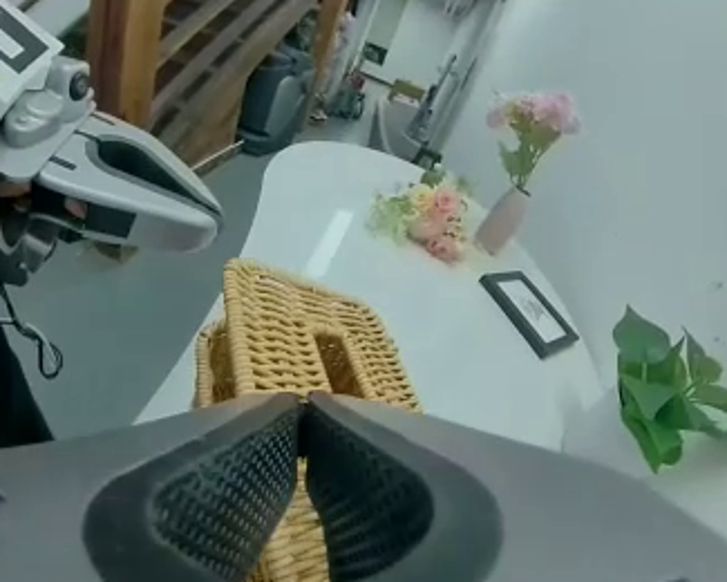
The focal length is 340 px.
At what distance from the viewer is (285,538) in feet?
0.47

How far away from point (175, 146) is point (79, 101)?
1.50 m

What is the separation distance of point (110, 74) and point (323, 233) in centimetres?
84.6

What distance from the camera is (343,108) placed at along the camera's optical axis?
3.49m

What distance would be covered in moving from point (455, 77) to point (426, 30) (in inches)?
35.46

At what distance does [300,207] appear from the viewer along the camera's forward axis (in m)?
0.50

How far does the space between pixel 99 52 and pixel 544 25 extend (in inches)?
72.31

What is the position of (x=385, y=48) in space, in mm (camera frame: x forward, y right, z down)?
(3579, 380, -2968)

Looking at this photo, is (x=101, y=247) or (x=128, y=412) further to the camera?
(x=101, y=247)

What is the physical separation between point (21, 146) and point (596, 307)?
28.84 inches

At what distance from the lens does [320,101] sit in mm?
3084

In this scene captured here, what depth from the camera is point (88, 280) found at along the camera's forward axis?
3.452 ft

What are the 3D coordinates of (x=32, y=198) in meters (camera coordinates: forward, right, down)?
(0.124, -0.174, -0.043)

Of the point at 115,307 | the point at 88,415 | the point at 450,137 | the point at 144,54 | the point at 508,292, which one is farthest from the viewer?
the point at 450,137

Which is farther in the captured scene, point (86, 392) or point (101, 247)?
point (101, 247)

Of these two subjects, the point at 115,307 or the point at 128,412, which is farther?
the point at 115,307

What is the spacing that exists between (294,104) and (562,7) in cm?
177.9

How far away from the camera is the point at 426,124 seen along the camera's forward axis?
11.608 ft

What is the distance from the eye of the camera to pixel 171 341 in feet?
3.59

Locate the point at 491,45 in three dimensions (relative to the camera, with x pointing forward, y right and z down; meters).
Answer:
(2.289, 1.116, -1.913)

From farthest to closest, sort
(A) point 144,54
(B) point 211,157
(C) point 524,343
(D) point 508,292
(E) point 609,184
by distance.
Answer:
(B) point 211,157, (A) point 144,54, (E) point 609,184, (D) point 508,292, (C) point 524,343

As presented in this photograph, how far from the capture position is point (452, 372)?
39.2cm

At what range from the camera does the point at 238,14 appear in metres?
1.15
